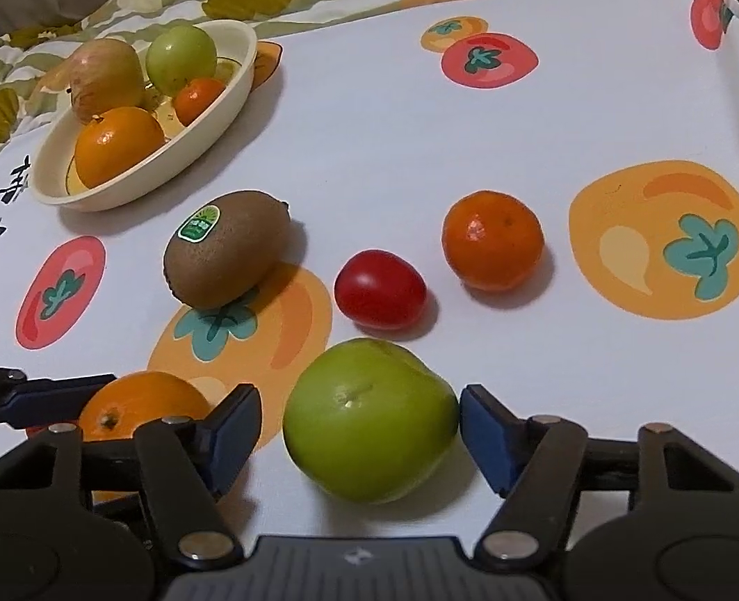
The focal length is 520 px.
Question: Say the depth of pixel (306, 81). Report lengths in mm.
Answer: 333 millimeters.

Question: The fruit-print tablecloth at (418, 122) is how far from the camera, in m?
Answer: 0.275 meters.

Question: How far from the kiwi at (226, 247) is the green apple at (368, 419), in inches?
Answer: 4.8 inches.

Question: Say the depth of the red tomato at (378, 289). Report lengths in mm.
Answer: 196 millimeters.

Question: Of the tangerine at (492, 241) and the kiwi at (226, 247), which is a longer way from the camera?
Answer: The kiwi.

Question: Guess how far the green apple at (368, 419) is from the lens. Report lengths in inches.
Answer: 4.9 inches.

